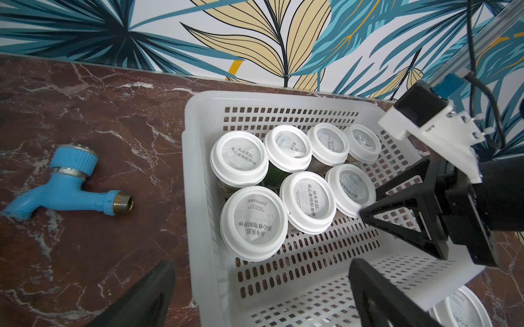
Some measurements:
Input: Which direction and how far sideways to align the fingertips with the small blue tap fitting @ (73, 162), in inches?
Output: Left: 8.5 inches.
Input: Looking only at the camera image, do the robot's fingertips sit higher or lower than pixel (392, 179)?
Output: Lower.
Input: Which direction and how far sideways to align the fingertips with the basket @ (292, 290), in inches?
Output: Right: 1.5 inches.
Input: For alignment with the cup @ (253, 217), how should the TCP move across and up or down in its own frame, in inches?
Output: Left: 0.3 inches and down: 1.9 inches.
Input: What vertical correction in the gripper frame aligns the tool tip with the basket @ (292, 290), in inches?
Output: Down: 6.1 inches.
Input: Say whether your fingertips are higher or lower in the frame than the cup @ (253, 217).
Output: Lower.
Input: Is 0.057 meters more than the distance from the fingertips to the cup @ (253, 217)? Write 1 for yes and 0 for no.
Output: 0
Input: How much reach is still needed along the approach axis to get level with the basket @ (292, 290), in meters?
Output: Approx. 0.078 meters.
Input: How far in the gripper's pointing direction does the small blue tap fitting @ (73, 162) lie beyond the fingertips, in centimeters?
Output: Approx. 12.6 centimeters.
